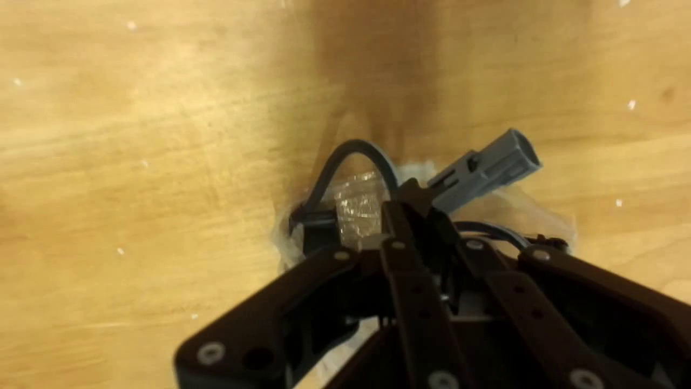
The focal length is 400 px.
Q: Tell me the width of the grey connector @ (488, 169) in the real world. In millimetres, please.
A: I'd say 18 mm.
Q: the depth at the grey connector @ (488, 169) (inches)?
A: I'd say 5.9 in.
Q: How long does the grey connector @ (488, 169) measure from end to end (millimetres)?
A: Around 42 mm, longest side.
